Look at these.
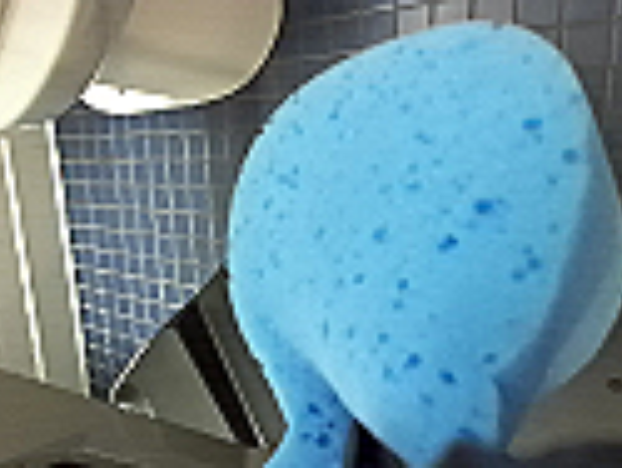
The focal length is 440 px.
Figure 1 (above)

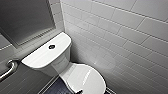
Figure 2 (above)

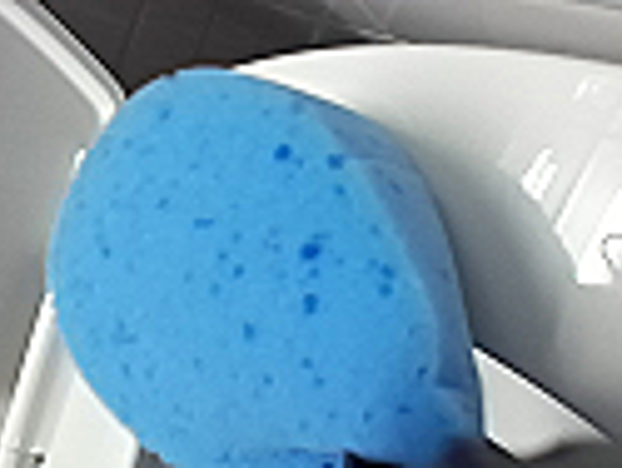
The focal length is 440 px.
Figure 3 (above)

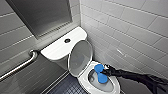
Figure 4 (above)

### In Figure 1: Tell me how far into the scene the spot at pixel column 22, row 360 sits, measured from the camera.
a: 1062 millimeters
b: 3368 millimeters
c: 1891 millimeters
a

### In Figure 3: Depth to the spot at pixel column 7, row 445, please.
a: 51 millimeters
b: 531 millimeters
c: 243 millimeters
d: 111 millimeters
c

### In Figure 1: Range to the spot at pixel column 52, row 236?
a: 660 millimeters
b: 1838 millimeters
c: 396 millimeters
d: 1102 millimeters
d

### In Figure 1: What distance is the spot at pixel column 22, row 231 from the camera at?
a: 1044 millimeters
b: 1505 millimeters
a

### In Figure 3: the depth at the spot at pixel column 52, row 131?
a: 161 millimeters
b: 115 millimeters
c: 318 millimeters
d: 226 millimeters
d

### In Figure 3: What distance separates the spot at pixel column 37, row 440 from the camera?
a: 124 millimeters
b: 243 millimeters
b

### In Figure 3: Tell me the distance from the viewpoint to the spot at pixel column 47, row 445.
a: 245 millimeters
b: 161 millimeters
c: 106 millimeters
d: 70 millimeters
a

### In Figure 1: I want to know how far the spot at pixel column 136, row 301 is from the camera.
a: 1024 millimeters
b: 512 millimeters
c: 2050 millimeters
a

